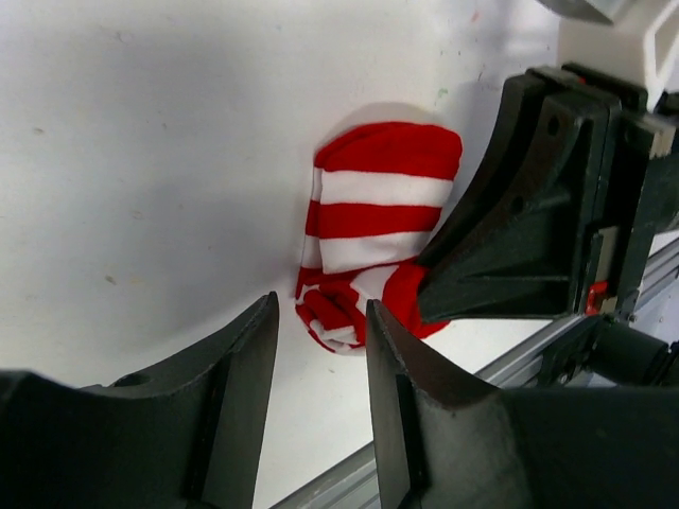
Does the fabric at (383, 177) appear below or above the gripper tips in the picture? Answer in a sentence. In the picture, the fabric at (383, 177) is above the gripper tips.
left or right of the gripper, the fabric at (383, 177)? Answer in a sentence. For alignment with the fabric at (383, 177), the direction of travel is right.
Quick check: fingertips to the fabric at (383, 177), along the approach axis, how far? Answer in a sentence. For the fingertips to be even with the fabric at (383, 177), the arm must advance 2.8 inches.
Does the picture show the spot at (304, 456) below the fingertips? Yes.
